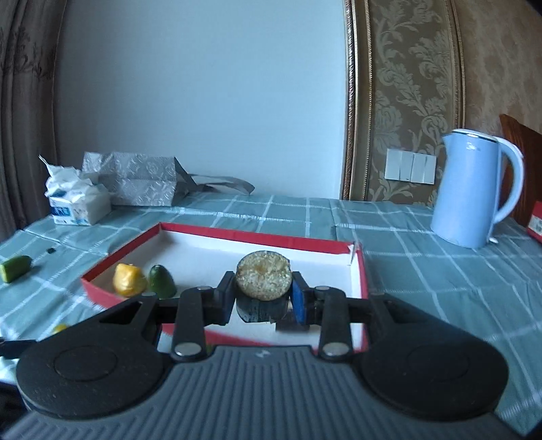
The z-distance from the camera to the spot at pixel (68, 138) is 880 millimetres.
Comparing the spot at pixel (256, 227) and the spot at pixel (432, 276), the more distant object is the spot at pixel (256, 227).
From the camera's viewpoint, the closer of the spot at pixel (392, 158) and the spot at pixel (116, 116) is the spot at pixel (392, 158).
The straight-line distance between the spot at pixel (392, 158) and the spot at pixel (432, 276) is 441 millimetres.
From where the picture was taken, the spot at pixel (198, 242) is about 391 millimetres away.
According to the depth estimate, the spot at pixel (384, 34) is 529 millimetres from the camera.
